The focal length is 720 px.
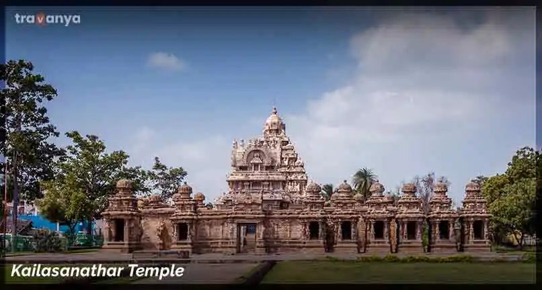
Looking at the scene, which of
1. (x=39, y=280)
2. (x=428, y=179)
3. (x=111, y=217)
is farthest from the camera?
(x=428, y=179)

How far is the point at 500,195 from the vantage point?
45.3m

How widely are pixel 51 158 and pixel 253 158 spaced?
49.3 feet

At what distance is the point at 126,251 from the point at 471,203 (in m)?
19.1

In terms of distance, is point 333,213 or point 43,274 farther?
point 333,213

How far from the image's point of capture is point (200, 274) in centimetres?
2336

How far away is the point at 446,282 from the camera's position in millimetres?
19953

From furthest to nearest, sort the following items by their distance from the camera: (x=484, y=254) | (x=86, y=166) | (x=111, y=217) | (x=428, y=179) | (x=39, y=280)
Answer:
(x=428, y=179)
(x=86, y=166)
(x=111, y=217)
(x=484, y=254)
(x=39, y=280)

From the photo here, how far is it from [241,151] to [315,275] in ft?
112

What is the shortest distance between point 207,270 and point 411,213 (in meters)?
16.3

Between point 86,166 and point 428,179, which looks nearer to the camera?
point 86,166

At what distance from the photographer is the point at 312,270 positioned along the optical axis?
25500 millimetres

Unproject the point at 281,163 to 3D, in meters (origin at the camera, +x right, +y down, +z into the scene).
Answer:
(0.82, 1.46, 56.47)

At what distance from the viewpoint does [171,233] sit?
40188 mm

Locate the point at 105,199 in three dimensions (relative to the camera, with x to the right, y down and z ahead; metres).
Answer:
(-10.97, 3.58, 47.31)

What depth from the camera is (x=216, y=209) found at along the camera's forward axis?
40281mm

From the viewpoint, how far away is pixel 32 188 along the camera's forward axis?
154 feet

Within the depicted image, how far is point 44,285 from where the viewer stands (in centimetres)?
1831

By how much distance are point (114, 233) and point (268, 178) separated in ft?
50.0

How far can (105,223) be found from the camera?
41500 mm

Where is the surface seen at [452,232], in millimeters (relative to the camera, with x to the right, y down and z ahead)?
(9753, 4705, 38344)

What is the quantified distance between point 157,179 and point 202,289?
43.5 m

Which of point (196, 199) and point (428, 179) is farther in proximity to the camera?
point (428, 179)
